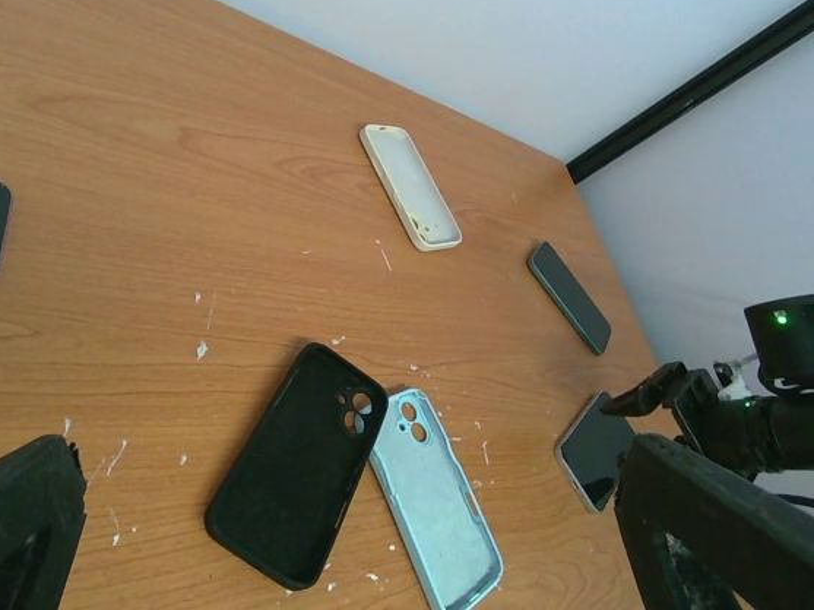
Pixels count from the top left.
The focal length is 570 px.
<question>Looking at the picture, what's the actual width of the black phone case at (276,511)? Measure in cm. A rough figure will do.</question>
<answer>8</answer>
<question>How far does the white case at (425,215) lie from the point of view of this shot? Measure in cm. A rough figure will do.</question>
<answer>60</answer>
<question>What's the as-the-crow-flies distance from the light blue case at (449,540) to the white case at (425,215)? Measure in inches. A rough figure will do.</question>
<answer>12</answer>
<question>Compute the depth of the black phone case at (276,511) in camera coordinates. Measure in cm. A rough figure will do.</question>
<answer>34</answer>
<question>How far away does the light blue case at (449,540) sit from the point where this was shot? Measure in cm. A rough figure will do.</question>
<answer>41</answer>
